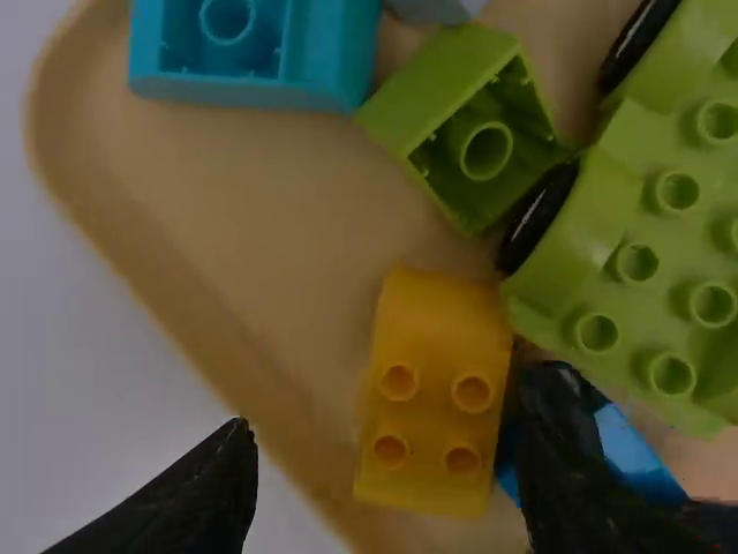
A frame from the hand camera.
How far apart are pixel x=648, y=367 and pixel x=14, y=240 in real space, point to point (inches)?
6.9 inches
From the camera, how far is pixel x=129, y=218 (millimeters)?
132 millimeters
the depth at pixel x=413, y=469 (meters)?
0.106 meters
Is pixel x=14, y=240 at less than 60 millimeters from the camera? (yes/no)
no
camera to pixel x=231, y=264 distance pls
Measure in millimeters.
130 millimeters
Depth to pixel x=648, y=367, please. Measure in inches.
3.4 inches
